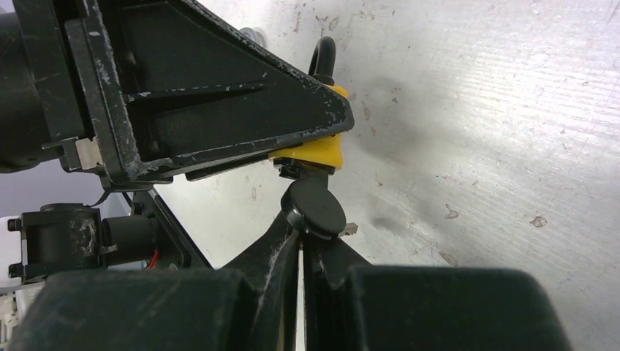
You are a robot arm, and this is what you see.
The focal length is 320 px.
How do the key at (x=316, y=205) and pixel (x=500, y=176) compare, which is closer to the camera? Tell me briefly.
The key at (x=316, y=205), by the look of it.

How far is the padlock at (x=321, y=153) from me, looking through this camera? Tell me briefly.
0.13 m or so.

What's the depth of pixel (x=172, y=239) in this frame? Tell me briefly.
About 0.40 m from the camera.

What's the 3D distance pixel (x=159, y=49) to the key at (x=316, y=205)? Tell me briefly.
Estimated: 0.08 m.

